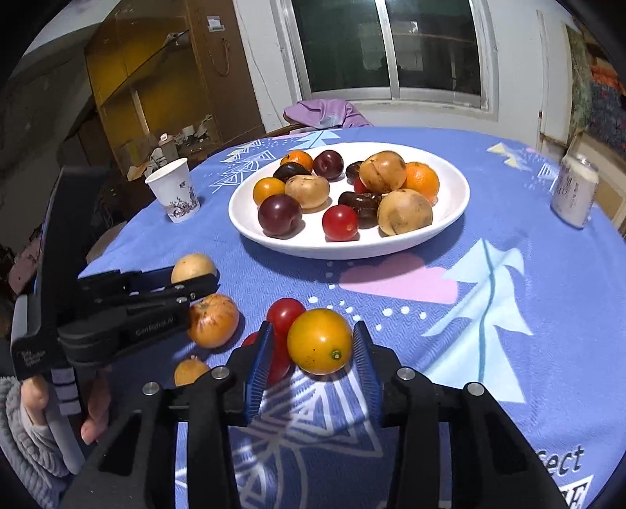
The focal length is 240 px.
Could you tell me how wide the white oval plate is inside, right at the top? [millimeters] 246 mm
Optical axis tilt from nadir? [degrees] 50 degrees
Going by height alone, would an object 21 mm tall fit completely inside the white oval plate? yes
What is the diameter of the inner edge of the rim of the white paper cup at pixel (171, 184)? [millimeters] 64 mm
